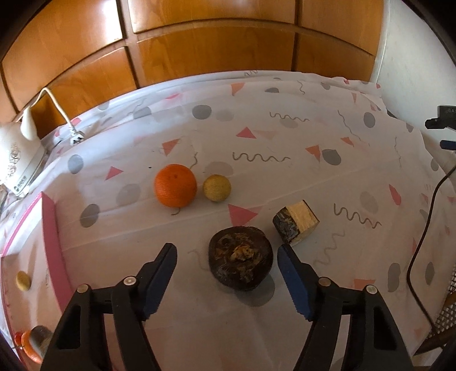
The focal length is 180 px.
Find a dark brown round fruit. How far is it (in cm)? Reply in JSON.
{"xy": [241, 256], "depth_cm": 11.0}
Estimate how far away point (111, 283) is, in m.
0.115
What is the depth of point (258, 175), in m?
0.182
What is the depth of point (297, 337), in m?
0.091
